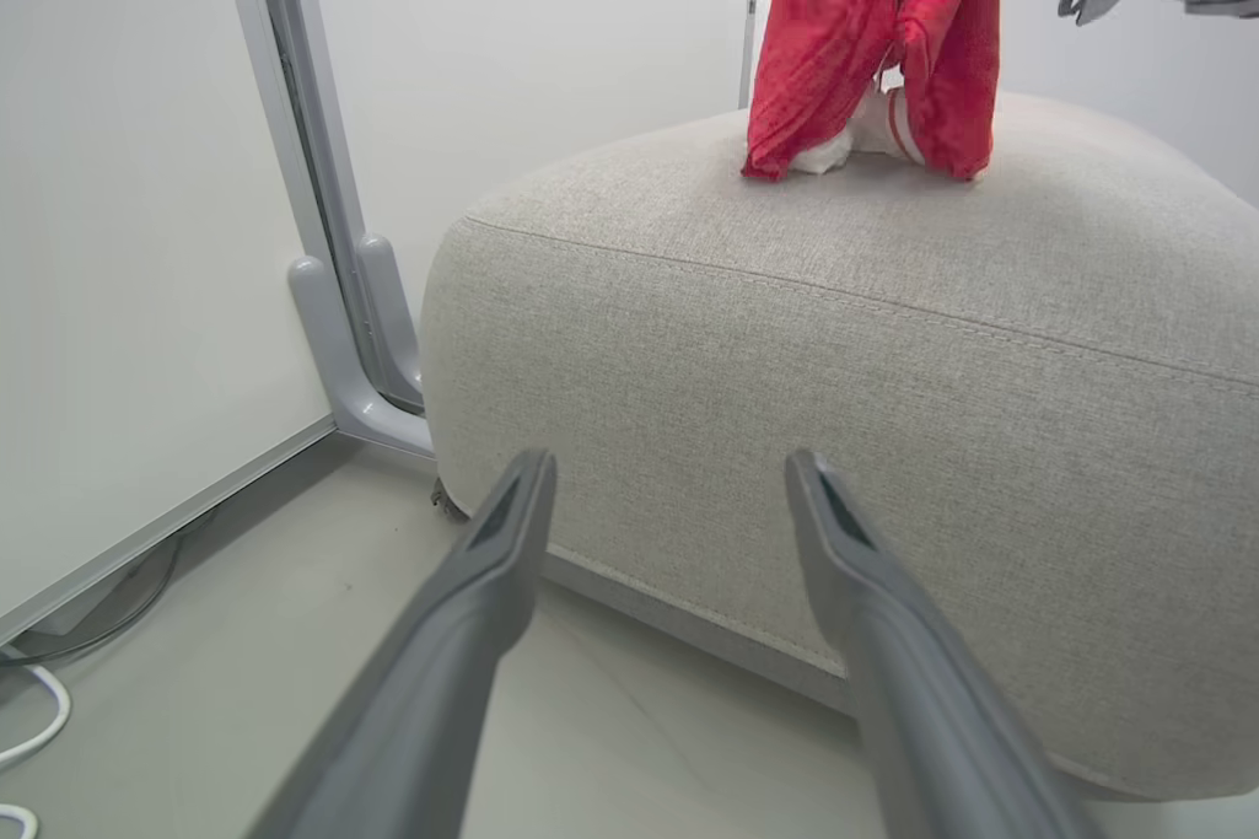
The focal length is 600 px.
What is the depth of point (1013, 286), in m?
0.261
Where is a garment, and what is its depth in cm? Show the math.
Position in the image: (839, 41)
Edges: (754, 89), (994, 89)
Span in pixels = 994 - 754 = 240 px
True span ≈ 12.4 cm
Distance from the camera = focal length × true span / span in pixels = 600 × 12.4 / 240 = 31.0 cm
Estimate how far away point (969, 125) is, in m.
0.312
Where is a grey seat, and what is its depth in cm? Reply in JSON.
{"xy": [1107, 397], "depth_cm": 23.7}
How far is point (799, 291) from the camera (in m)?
0.284
